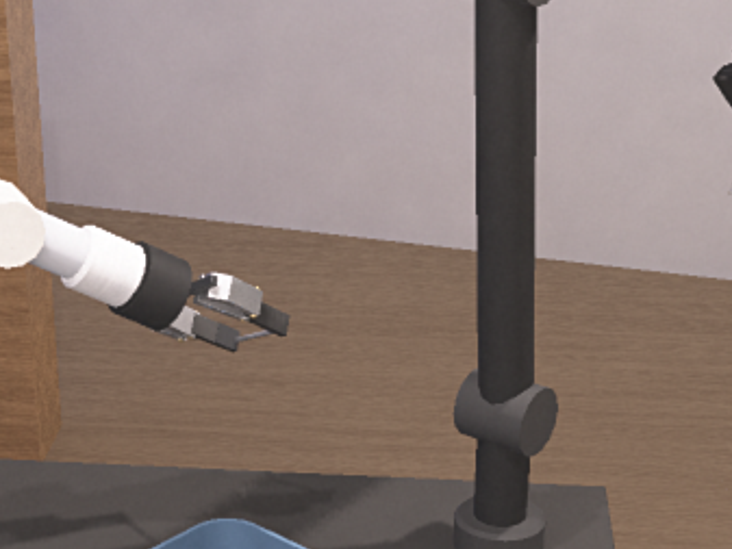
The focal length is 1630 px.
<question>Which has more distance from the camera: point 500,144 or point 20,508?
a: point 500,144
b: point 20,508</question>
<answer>b</answer>
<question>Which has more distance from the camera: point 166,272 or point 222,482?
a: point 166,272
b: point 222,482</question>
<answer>b</answer>
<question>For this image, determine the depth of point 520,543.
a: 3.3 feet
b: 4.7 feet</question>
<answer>b</answer>
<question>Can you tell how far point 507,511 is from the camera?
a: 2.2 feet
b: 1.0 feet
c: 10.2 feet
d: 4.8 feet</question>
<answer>d</answer>
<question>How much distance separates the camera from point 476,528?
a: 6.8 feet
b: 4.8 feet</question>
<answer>b</answer>
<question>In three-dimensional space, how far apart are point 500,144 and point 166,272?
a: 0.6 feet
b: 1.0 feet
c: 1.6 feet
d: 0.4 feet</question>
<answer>b</answer>
